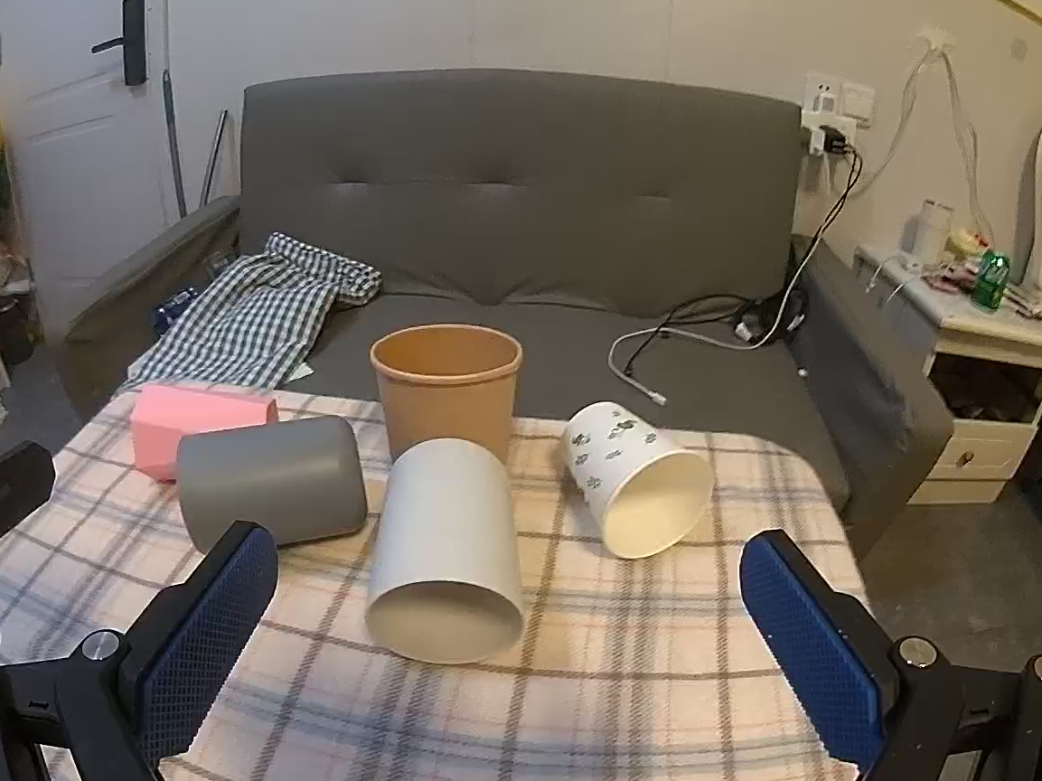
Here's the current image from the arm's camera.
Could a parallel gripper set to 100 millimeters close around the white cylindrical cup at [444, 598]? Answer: Yes.
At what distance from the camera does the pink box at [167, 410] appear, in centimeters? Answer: ~31.1 centimeters.
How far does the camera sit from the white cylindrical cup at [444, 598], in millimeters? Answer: ~261 millimeters.
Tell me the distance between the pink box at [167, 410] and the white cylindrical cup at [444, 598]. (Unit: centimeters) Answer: ~21.4 centimeters.
